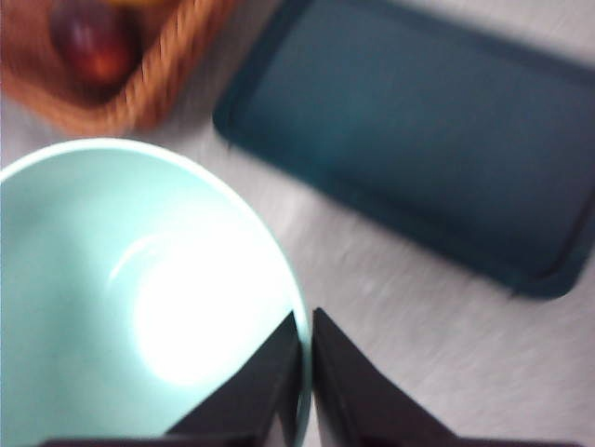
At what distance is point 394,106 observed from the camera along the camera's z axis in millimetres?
295

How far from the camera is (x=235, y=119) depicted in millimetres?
316

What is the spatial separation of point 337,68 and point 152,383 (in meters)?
0.244

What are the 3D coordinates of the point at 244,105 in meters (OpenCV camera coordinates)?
(-0.045, -0.088, 0.318)

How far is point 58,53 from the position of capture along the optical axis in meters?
0.298

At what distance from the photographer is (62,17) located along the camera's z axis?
28.6 centimetres

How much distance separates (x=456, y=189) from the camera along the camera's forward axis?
0.273m

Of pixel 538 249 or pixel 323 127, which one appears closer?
pixel 538 249

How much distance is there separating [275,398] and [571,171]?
0.852 feet

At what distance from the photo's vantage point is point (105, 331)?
0.163 meters

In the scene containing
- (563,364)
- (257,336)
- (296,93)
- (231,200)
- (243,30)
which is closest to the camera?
(231,200)

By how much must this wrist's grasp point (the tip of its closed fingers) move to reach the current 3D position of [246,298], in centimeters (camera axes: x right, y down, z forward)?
(-2.3, -0.1, 3.4)

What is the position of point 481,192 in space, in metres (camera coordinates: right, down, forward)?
(0.113, -0.019, 0.269)

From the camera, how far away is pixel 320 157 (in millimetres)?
296

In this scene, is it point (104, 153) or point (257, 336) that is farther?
point (257, 336)

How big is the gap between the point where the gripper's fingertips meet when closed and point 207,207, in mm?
56

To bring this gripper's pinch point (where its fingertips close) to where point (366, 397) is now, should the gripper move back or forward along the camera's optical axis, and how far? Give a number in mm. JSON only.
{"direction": "back", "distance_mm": 47}

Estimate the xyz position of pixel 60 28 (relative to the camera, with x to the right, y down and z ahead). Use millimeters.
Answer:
(-167, -132, 287)

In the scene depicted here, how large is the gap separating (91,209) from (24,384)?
63mm

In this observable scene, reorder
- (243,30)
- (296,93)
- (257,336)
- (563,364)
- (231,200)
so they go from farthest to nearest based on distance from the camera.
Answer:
1. (243,30)
2. (296,93)
3. (563,364)
4. (257,336)
5. (231,200)

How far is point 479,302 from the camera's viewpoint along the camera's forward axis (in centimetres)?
25.8

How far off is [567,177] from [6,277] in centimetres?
29.3

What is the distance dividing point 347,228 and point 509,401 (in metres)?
0.139

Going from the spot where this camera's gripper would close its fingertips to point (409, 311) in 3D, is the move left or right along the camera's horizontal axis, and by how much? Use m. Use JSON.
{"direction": "right", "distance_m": 0.065}

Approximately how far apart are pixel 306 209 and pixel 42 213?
0.175 meters

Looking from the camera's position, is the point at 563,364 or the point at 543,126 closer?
the point at 563,364

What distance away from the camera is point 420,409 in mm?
73
